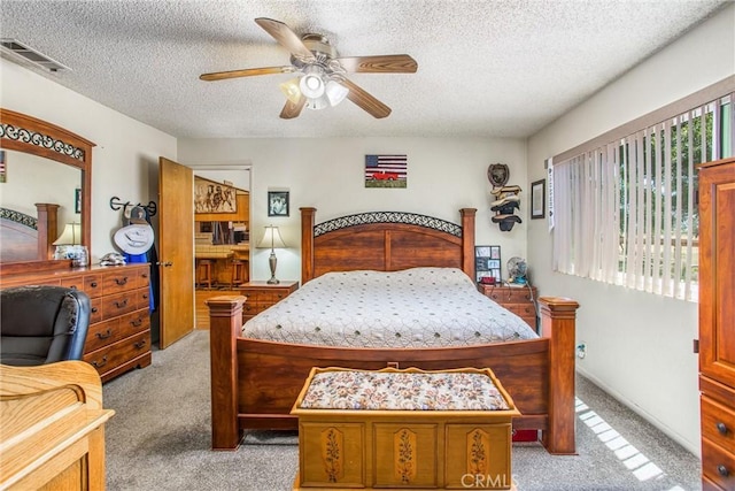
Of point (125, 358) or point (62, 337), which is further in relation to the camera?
point (125, 358)

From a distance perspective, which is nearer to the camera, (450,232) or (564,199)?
(564,199)

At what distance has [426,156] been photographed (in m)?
4.26

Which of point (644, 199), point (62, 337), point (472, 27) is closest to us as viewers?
point (62, 337)

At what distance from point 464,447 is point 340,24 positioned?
2.21m

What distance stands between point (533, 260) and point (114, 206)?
4625 mm

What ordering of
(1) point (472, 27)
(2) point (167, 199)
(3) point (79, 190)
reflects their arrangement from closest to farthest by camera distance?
(1) point (472, 27) → (3) point (79, 190) → (2) point (167, 199)

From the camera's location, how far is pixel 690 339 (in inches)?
80.1

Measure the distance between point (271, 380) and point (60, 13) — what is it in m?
2.39

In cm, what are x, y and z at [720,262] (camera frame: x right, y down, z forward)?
(136, 7, 133)

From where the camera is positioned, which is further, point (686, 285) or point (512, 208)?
point (512, 208)

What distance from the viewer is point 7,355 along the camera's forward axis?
4.54ft

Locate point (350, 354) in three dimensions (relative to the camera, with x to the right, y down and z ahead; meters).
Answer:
(-0.10, 0.63, 2.01)

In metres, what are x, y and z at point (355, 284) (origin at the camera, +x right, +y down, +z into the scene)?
(-0.12, 0.40, 3.55)

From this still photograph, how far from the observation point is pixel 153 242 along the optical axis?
381cm

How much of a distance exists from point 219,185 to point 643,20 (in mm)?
7230

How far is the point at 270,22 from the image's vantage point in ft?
5.18

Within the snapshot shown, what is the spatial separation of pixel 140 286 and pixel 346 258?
82.1 inches

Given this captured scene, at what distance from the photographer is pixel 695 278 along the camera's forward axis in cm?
202

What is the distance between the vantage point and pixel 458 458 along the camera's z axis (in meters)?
1.33

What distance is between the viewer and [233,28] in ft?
6.73

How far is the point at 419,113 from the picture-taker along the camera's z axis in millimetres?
3422

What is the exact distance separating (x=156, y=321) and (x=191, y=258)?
845 mm
